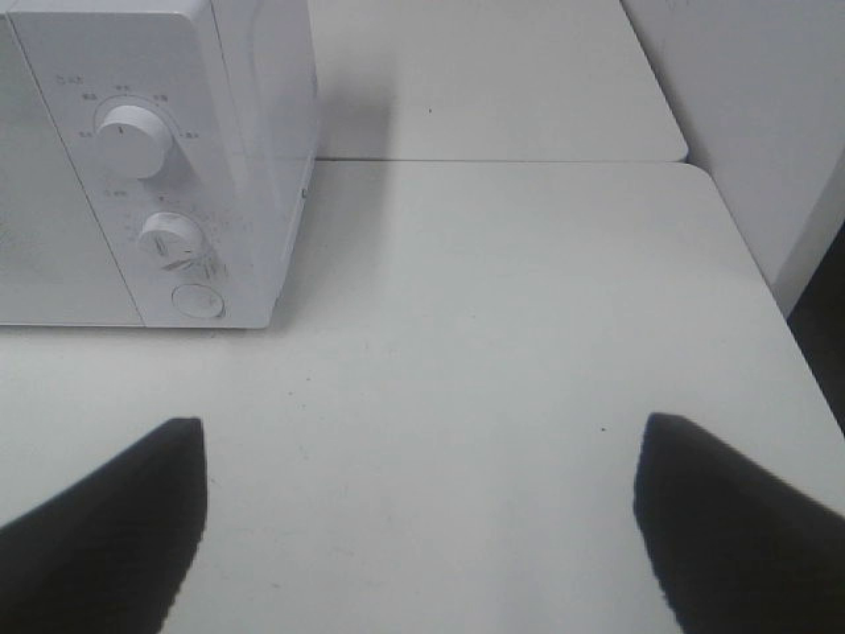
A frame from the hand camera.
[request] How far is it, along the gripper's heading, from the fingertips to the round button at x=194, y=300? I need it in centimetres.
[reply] 33.5
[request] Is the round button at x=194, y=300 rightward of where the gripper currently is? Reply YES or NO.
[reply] NO
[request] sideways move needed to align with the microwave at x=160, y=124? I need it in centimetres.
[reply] 13.8 to the left
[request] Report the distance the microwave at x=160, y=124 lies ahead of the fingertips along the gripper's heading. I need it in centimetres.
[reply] 27.3
